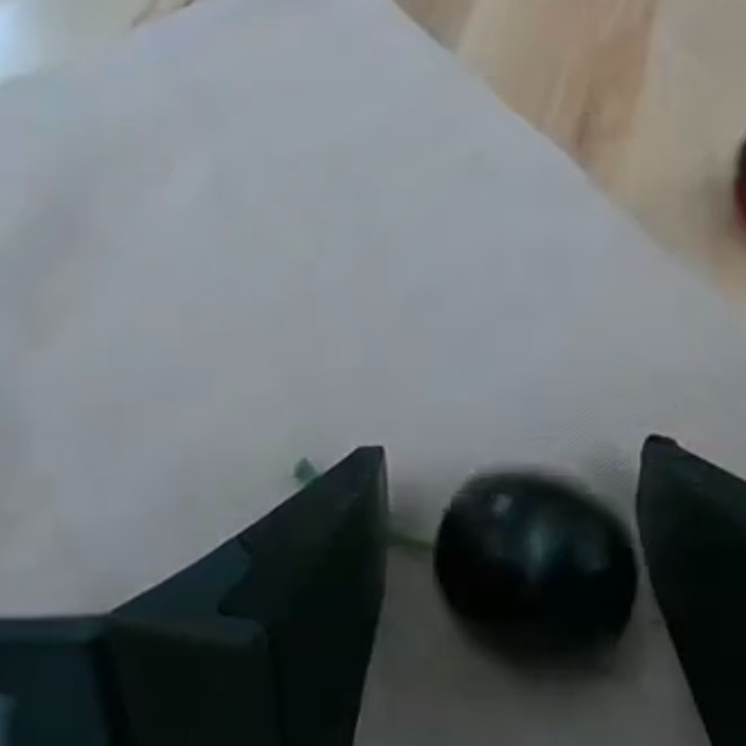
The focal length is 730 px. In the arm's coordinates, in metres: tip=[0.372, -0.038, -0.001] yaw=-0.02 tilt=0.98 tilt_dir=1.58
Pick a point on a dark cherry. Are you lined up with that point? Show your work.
Dark cherry: pixel (535, 564)
Going straight down, the gripper lands at: (507, 486)
Gap right in the image ≈ 0.002 m
Gap up in the image ≈ -0.018 m
Image right, in the arm's axes = (cos(yaw), sin(yaw)) = (cos(-0.02), sin(-0.02)) = (1.000, -0.020)
Image up, in the arm's axes = (-sin(yaw), cos(yaw)) = (0.020, 1.000)
Move = gap right × image right + gap up × image up = 0.002 × (1.000, -0.020) + (-0.018) × (0.020, 1.000) = (0.002, -0.018) m
New position = tip + move = (0.372, -0.038) + (0.002, -0.018) = (0.374, -0.056) m
Length of the move = √(0.002² + (-0.018)²) = 0.018 m
Lined up (within 0.02 m)? 0.018 < 0.02, so yes
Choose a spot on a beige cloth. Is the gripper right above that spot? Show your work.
Beige cloth: pixel (235, 258)
Going straight down, the gripper lands at: (507, 486)
Gap right in the image ≈ -0.051 m
Gap up in the image ≈ 0.050 m
Image right, in the arm's axes = (cos(yaw), sin(yaw)) = (cos(-0.02), sin(-0.02)) = (1.000, -0.020)
Image up, in the arm's axes = (-sin(yaw), cos(yaw)) = (0.020, 1.000)
Move = gap right × image right + gap up × image up = -0.051 × (1.000, -0.020) + 0.050 × (0.020, 1.000) = (-0.050, 0.051) m
New position = tip + move = (0.372, -0.038) + (-0.050, 0.051) = (0.322, 0.013) m
Length of the move = √((-0.050)² + 0.051²) = 0.071 m
Lined up (within 0.02 m)? 0.071 ≥ 0.02, so no
